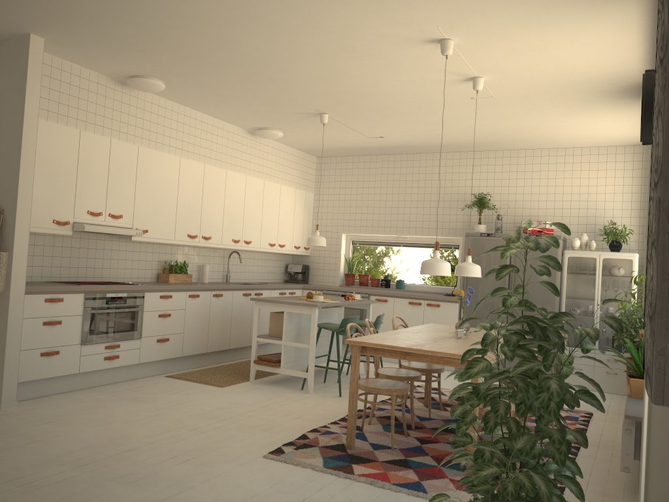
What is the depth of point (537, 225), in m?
7.097
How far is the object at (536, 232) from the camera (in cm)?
713.2
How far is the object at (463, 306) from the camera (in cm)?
466.5
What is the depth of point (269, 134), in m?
7.323
